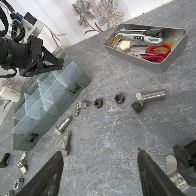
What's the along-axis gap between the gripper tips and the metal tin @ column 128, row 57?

approx. 8.8 inches

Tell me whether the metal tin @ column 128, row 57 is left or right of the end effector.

right

